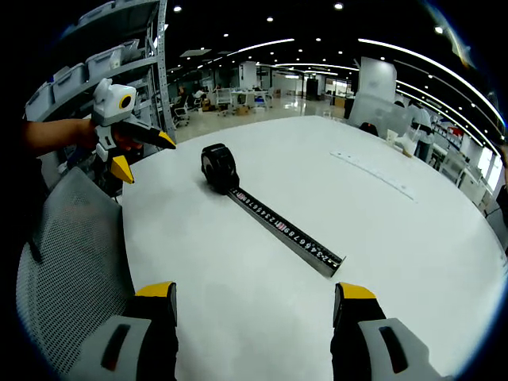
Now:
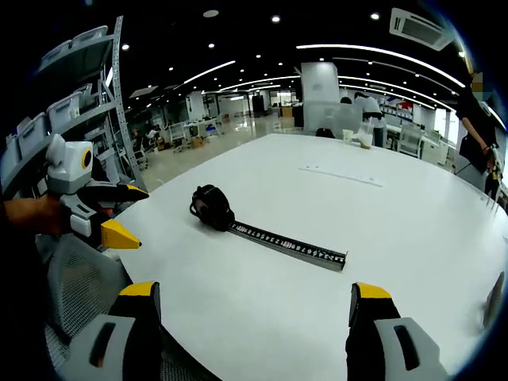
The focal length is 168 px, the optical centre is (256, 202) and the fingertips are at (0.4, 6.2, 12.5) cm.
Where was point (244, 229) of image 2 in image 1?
[244, 198]
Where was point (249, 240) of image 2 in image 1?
[244, 210]
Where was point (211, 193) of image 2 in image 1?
[219, 152]
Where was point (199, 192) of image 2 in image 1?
[208, 149]
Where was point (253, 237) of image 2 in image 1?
[249, 208]
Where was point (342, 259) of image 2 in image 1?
[336, 264]
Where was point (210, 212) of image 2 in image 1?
[215, 172]
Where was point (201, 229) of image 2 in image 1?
[202, 187]
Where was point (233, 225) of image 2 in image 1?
[235, 190]
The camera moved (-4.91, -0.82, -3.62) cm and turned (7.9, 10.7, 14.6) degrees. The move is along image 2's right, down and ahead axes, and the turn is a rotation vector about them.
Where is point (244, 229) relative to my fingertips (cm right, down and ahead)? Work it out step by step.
Same point in image 1: (244, 198)
Lens distortion: small
With the camera's turn undone = (244, 198) rotated by (-7.9, -10.7, -14.6) degrees = (214, 229)
Disparity in x = 214 - 244 = -30 px
Pixels from centre = 214 - 256 = -42 px
Depth = (focal length * move right - pixels from centre * move ahead) / disparity = (168 * (-4.91) - (-42) * (-3.62)) / (-30) = (-824.88 - 152.04) / (-30) = -976.92 / (-30) = 32.6 cm
Right of the camera: about -2.4 cm
Down from the camera: about 5.4 cm
From the fingertips = (right, down, depth) - fingertips = (-2.4, 5.4, 32.6) - (0.4, 6.2, 12.5) = (-2.8, -0.8, 20.1) cm
Between the fingers? no
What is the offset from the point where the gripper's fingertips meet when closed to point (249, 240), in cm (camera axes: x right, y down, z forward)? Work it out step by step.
Same point in image 1: (244, 210)
Lens distortion: small
With the camera's turn undone = (244, 210) rotated by (-7.9, -10.7, -14.6) degrees = (217, 241)
Disparity in x = 217 - 249 = -32 px
Pixels from centre = 217 - 256 = -39 px
Depth = (focal length * move right - pixels from centre * move ahead) / disparity = (168 * (-4.91) - (-39) * (-3.62)) / (-32) = (-824.88 - 141.18) / (-32) = -966.06 / (-32) = 30.2 cm
Right of the camera: about -1.3 cm
Down from the camera: about 7.1 cm
From the fingertips = (right, down, depth) - fingertips = (-1.3, 7.1, 30.2) - (0.4, 6.2, 12.5) = (-1.7, 0.9, 17.7) cm
Between the fingers? no
